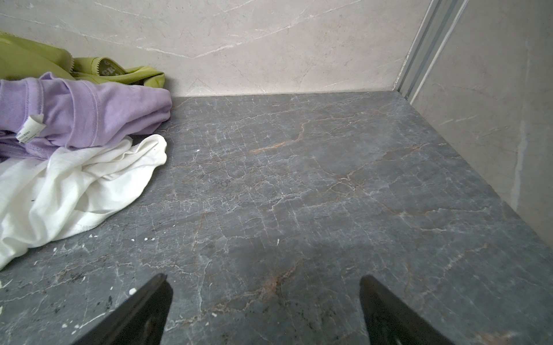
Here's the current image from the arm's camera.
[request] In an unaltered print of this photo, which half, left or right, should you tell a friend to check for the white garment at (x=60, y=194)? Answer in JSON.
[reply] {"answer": "left"}
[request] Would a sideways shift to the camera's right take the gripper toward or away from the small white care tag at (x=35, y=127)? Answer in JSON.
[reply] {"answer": "away from"}
